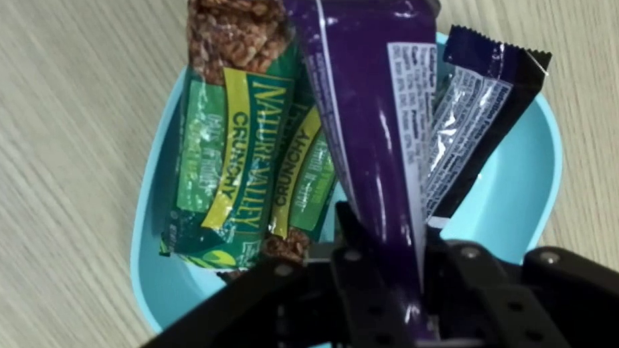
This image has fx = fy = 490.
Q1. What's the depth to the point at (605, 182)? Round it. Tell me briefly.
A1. The camera is separated from the point at (605, 182) by 11 inches.

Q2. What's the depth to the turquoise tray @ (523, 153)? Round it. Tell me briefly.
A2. The camera is separated from the turquoise tray @ (523, 153) by 10 inches.

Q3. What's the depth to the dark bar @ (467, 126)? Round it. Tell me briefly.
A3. The camera is separated from the dark bar @ (467, 126) by 9 inches.

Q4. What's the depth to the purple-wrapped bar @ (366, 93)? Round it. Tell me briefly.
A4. The camera is separated from the purple-wrapped bar @ (366, 93) by 5 inches.

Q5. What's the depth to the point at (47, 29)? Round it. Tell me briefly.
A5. The camera is separated from the point at (47, 29) by 8 inches.

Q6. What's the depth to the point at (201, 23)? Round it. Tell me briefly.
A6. The camera is separated from the point at (201, 23) by 7 inches.

